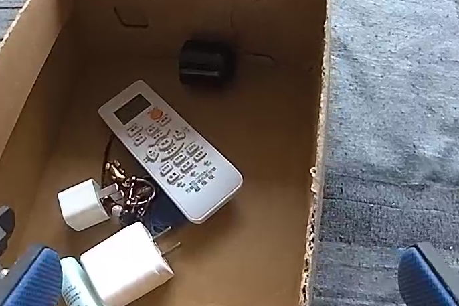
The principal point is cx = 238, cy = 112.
In the camera's frame, with x forward, y right, z down, what is the (x, y, z) position of the white remote in centimeters?
Answer: (28.2, -2.4, 3.4)
